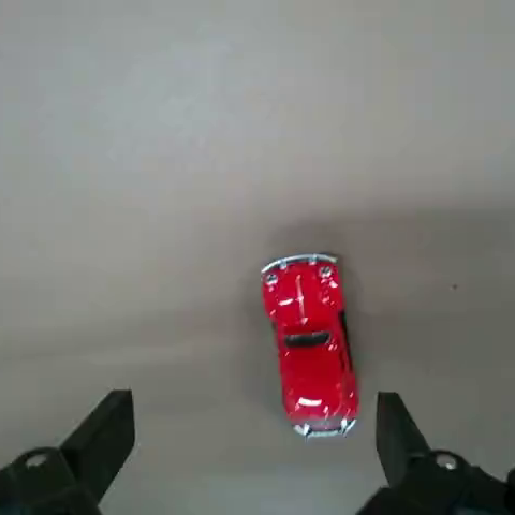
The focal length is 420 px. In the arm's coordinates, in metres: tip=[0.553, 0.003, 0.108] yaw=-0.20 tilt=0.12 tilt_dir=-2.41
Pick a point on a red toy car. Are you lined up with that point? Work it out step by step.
Red toy car: at (310, 349)
Spot straight below the gripper: (278, 319)
Gap right in the image ≈ 0.018 m
Gap up in the image ≈ -0.016 m
Image right, in the arm's axes = (cos(yaw), sin(yaw)) = (cos(-0.20), sin(-0.20)) = (0.980, -0.199)
Image up, in the arm's axes = (-sin(yaw), cos(yaw)) = (0.199, 0.980)
Move = gap right × image right + gap up × image up = 0.018 × (0.980, -0.199) + (-0.016) × (0.199, 0.980) = (0.014, -0.019) m
Target = tip + move = (0.553, 0.003) + (0.014, -0.019) = (0.567, -0.016) m
Length of the move = √(0.014² + (-0.019)²) = 0.024 m
Lined up (within 0.02 m)? 0.024 ≥ 0.02, so no
